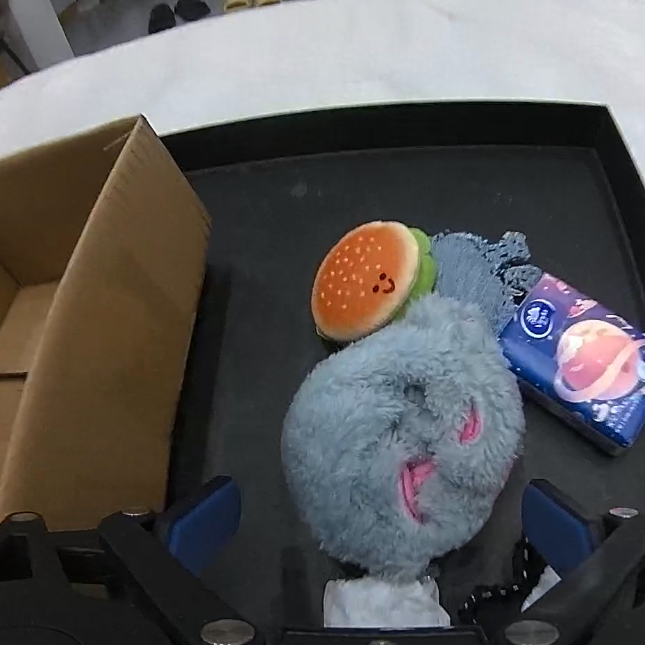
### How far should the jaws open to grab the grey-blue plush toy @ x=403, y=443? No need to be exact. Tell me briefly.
For the grey-blue plush toy @ x=403, y=443, the width is 0.08m.

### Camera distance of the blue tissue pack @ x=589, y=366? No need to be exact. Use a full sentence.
From the viewpoint of this photo, the blue tissue pack @ x=589, y=366 is 0.20m away.

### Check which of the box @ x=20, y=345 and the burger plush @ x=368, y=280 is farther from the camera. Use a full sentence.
Between the burger plush @ x=368, y=280 and the box @ x=20, y=345, the one that lies farther from the camera is the box.

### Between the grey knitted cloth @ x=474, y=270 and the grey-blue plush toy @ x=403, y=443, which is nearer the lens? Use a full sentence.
In the depth comparison of the grey-blue plush toy @ x=403, y=443 and the grey knitted cloth @ x=474, y=270, the closer one is the grey-blue plush toy.

